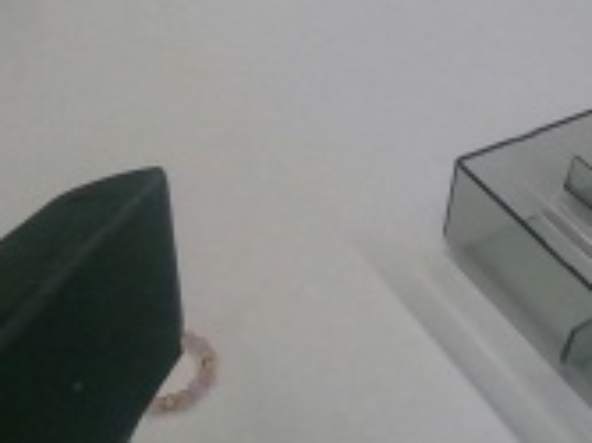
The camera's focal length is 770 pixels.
The distance from the camera to the spot at pixel column 285, row 37 is 37.2cm.
The segment joining the spot at pixel column 210, row 395 and the spot at pixel column 508, row 111 has a length of 18.7cm.
Of the spot at pixel column 579, row 33 and the spot at pixel column 522, row 246, the one in front from the camera's view is the spot at pixel column 522, row 246.
Looking at the spot at pixel column 508, row 79 and the spot at pixel column 210, row 395, the one further back is the spot at pixel column 508, row 79.
Seen from the camera, the spot at pixel column 508, row 111 lies at a depth of 33.6cm.
The range from the camera to the spot at pixel column 420, row 398 is 23.0cm.
